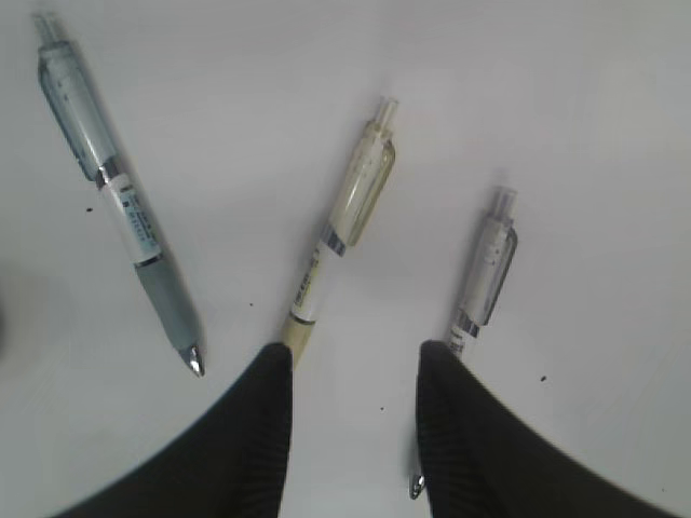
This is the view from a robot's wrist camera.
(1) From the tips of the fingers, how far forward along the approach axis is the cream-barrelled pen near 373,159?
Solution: 9.9 cm
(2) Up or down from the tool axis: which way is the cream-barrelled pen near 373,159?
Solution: up
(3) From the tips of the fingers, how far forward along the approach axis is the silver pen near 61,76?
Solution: 9.4 cm
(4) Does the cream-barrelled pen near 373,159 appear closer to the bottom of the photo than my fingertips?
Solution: nope
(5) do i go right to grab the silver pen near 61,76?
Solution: nope
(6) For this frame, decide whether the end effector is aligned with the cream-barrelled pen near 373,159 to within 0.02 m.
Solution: nope
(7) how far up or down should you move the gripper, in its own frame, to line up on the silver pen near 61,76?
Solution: up: 6.0 cm
